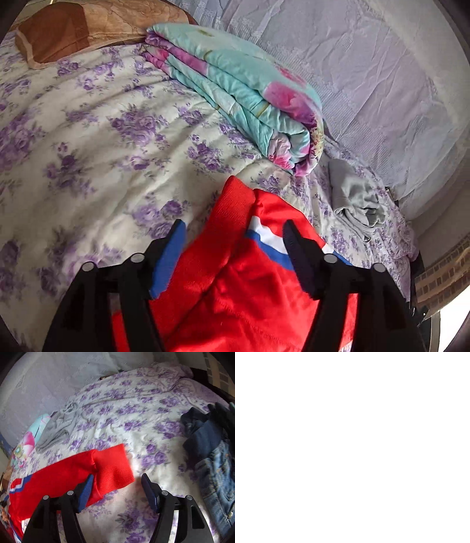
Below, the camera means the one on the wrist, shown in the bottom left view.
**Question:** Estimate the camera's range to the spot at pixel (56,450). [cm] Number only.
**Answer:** 24.2

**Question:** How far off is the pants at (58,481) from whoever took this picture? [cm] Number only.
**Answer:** 14.7

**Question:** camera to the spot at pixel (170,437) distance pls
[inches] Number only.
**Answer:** 5.6

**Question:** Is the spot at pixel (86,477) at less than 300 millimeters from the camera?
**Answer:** Yes.

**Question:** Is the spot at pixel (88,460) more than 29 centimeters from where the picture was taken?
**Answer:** No.

